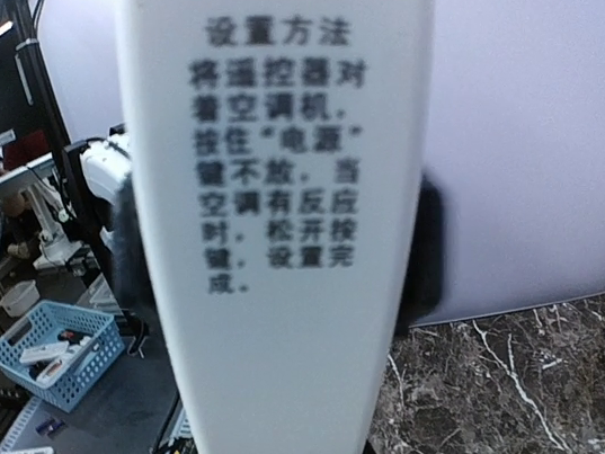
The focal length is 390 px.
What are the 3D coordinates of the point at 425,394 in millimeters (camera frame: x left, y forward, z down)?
(-179, 498, 237)

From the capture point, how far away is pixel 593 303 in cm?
55.5

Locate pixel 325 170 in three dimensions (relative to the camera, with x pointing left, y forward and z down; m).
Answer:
(-0.002, 0.040, -0.006)

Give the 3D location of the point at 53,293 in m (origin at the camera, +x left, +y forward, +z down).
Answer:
(1.935, 2.541, 0.502)

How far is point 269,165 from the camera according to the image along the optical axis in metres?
0.04

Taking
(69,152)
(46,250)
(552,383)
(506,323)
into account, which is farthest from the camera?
(46,250)

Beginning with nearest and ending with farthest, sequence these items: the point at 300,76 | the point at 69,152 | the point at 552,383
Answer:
the point at 300,76 < the point at 69,152 < the point at 552,383

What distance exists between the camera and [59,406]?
0.55 metres

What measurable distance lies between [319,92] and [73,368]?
2.409ft

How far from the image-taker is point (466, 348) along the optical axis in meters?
0.55

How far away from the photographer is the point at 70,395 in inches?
22.09

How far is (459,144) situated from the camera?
532 mm

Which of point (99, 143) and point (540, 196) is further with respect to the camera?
point (540, 196)

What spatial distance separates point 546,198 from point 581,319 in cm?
21.8

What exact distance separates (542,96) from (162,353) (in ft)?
2.60

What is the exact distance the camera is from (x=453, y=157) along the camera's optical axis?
541 millimetres

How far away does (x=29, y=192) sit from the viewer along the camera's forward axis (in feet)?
3.33

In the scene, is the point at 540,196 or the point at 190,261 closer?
the point at 190,261

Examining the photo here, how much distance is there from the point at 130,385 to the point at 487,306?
0.67 meters

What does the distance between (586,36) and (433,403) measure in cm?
59.9

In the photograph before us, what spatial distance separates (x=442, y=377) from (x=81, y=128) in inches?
27.61

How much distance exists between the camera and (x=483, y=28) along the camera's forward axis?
456 millimetres

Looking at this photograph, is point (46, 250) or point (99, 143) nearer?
point (99, 143)
